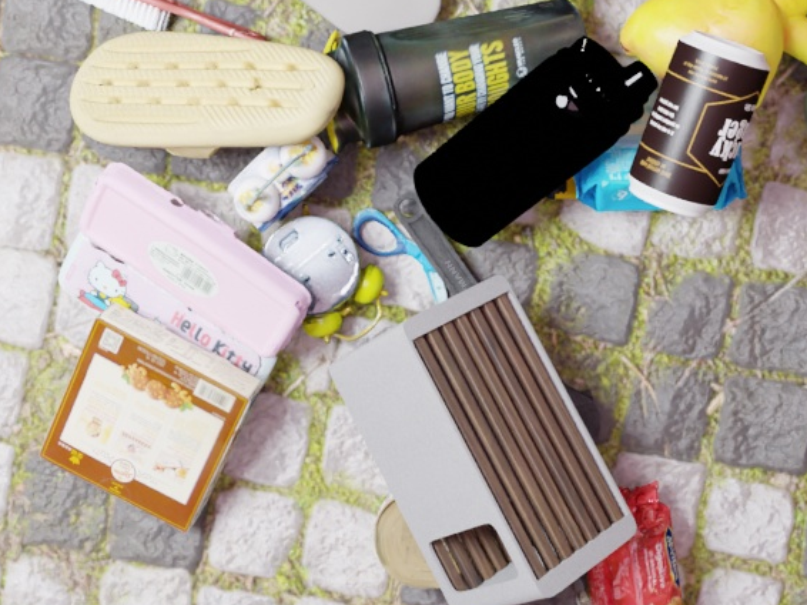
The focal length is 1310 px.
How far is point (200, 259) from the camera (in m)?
1.062
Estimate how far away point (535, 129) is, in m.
0.996
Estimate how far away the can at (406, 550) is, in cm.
110.2
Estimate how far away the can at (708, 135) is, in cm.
98.8
